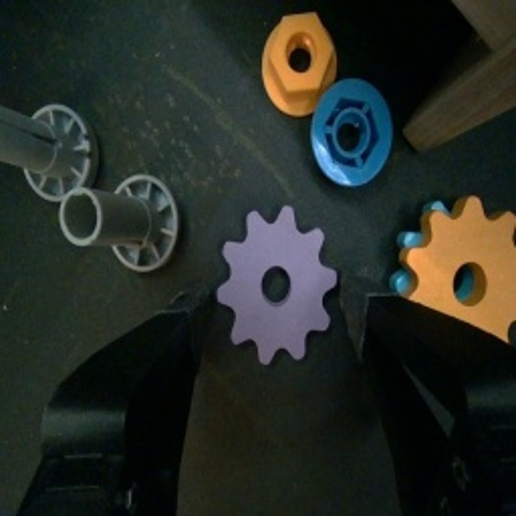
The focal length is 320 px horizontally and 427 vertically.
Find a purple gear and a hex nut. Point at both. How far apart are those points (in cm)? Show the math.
Purple gear: pixel (273, 327), depth ≈ 14.0 cm
Hex nut: pixel (295, 91), depth ≈ 12.9 cm
Offset across the image ≈ 7.5 cm
Depth offset = 14.0 − 12.9 = 1.1 cm
Distance = √(offset across the image² + depth offset²) = √(7.5² + 1.1²) = 7.6 cm
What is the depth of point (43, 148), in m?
0.119
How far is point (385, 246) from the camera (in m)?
0.141
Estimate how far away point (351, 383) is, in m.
0.144
